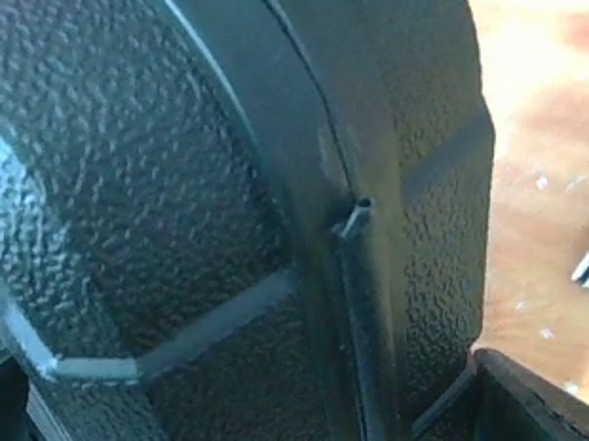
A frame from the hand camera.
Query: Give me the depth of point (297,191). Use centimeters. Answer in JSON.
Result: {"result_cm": 8.3}
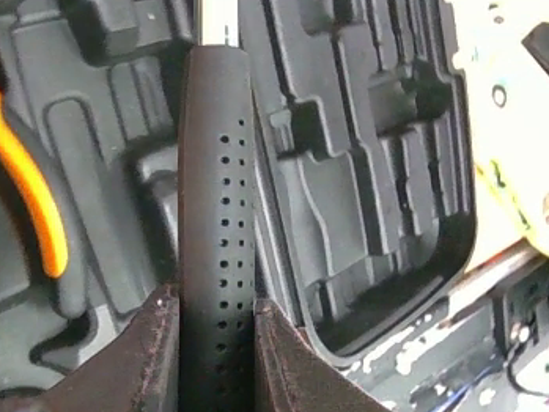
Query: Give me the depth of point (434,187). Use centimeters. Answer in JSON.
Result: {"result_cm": 33.6}
